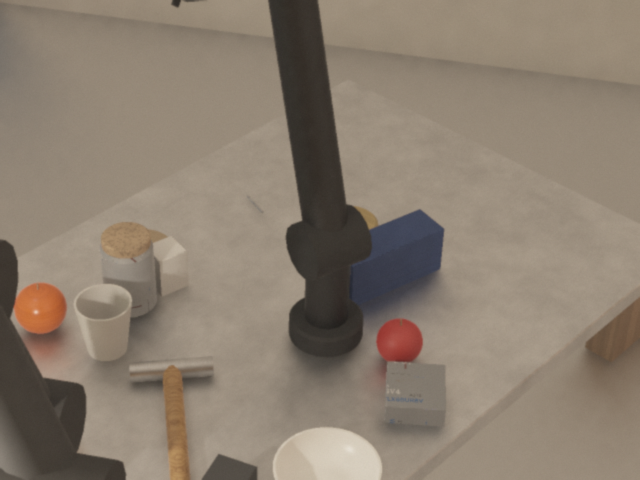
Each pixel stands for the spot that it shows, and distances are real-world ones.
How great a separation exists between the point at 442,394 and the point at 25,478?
0.68m

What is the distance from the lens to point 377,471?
1.62 metres

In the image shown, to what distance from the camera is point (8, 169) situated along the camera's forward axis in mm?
3658

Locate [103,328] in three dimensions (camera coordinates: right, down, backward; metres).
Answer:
(-0.284, 0.116, -1.754)

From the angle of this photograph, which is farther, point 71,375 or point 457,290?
point 457,290

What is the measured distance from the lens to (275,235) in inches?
79.94

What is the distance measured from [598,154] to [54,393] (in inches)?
101.92

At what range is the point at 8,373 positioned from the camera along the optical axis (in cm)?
120.2

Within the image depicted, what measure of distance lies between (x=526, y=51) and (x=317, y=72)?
2.57 m

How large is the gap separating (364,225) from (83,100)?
236.8cm

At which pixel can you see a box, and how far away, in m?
(415, 394), 1.720 m

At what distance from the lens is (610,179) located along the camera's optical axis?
12.083ft

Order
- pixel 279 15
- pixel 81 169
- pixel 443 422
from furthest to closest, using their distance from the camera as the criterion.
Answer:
pixel 81 169 → pixel 443 422 → pixel 279 15

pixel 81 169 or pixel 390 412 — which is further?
pixel 81 169

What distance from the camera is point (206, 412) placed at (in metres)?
1.73

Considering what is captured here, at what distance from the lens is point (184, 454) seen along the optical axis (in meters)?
1.64

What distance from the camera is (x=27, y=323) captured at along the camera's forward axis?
180.8cm

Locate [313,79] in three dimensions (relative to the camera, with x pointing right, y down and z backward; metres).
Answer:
(-0.008, -0.197, -1.638)

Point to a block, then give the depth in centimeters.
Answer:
[170, 266], 188.8 centimeters
